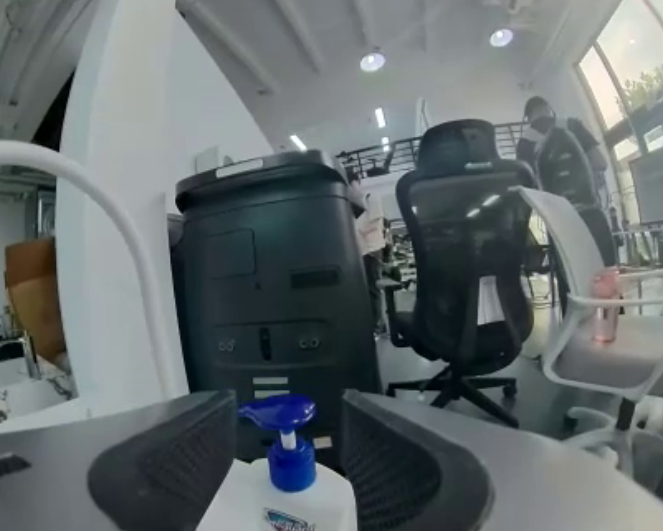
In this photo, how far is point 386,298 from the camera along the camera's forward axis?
107.0 cm

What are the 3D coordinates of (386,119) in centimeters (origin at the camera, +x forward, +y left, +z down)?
(565.1, -141.3, -349.3)

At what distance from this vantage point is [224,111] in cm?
226.5

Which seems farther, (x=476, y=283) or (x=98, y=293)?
(x=476, y=283)

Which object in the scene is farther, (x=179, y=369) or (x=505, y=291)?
(x=505, y=291)

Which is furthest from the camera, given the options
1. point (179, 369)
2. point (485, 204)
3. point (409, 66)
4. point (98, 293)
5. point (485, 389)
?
point (409, 66)

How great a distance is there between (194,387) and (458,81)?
6.932 metres

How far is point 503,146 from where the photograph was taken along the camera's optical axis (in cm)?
484.5

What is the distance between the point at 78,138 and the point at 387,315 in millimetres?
1235

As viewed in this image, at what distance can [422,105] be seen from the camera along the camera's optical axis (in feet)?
17.067

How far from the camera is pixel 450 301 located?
32.59 inches

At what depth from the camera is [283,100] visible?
209.03 inches

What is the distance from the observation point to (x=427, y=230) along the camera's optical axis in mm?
801

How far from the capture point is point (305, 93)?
5250 mm

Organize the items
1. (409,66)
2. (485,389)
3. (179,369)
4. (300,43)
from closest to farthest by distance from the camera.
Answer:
(179,369) → (485,389) → (300,43) → (409,66)

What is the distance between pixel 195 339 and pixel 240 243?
31.1cm

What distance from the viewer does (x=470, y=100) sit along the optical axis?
4.860 m

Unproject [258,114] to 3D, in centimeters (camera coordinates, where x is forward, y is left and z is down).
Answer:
(540.2, 165.3, -371.1)

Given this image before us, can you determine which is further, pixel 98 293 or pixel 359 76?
pixel 359 76

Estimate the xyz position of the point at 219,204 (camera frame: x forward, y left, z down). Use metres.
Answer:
(0.627, 0.303, -0.171)

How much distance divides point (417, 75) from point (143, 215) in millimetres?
6482

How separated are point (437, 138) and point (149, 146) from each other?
34.72 inches

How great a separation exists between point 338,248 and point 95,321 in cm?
59.3
